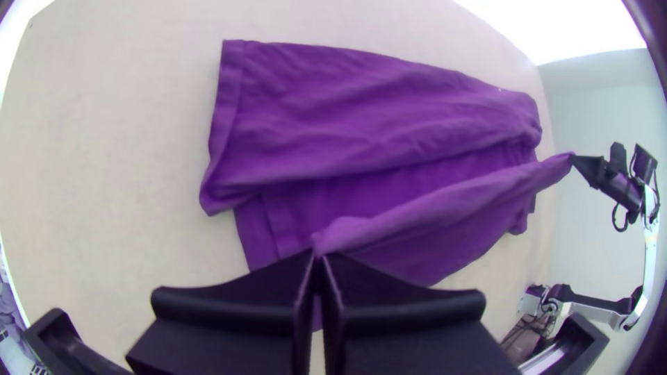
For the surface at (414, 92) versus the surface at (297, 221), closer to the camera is the surface at (297, 221).
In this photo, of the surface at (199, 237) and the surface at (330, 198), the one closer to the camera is the surface at (199, 237).
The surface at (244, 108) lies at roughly 16.2 cm from the camera.
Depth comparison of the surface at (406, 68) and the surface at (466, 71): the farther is the surface at (466, 71).
